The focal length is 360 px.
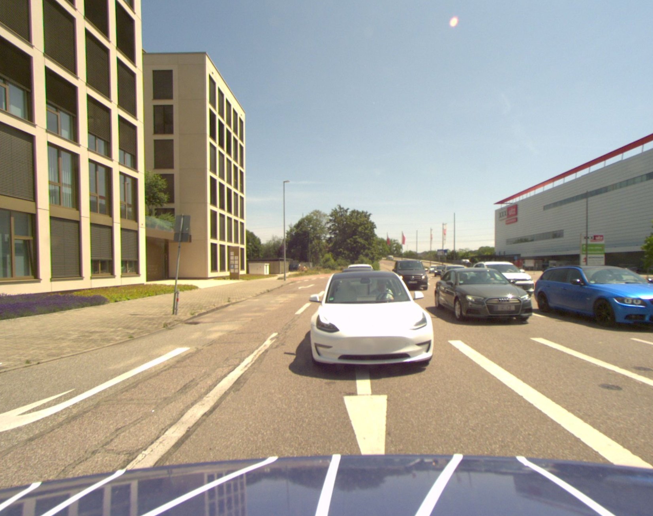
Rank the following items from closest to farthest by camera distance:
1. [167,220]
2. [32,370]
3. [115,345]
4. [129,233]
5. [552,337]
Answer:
[32,370] → [552,337] → [115,345] → [129,233] → [167,220]

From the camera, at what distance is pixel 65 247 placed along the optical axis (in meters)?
18.6

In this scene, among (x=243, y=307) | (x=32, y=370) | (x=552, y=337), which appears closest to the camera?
(x=32, y=370)

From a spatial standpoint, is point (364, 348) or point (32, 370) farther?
point (32, 370)

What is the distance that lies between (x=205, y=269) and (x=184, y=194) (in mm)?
7902

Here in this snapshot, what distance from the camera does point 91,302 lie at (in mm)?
14287

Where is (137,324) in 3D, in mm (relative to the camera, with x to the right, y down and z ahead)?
(-5877, 2096, 11358)

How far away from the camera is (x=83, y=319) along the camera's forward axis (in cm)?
1196

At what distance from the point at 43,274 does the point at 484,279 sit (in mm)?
18944

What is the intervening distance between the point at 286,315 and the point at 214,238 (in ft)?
94.0

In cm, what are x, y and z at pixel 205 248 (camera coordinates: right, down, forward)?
(-1231, -90, 3733)

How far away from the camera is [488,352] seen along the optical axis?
251 inches

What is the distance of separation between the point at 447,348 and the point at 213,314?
9869mm

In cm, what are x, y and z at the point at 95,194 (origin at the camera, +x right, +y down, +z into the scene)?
(-1310, -355, 2114)

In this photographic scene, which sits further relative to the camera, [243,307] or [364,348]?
[243,307]

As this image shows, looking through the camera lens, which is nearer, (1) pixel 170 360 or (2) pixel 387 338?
(2) pixel 387 338

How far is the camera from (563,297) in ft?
31.5

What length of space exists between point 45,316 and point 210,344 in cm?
756

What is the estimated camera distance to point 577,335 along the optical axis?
7.67 meters

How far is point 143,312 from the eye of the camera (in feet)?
44.9

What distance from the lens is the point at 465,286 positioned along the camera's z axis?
11884 millimetres

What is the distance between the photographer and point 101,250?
21.3m

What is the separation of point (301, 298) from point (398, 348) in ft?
48.1
